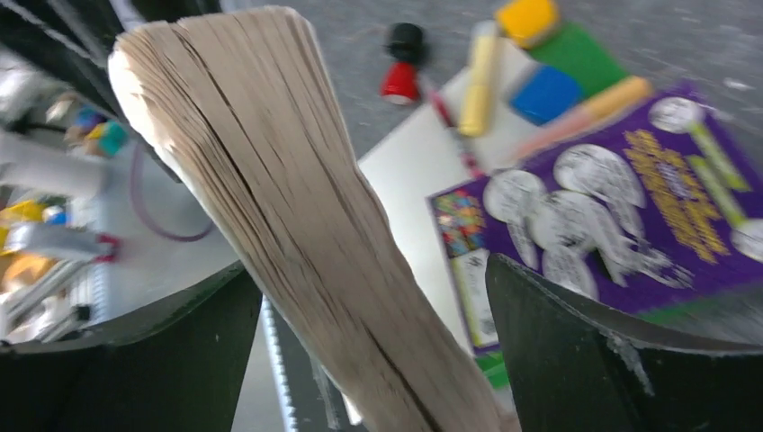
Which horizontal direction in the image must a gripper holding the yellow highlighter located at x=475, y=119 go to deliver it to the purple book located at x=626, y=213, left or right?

right

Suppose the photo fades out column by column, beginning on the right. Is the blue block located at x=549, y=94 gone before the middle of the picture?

yes

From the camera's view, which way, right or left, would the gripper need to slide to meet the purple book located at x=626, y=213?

right

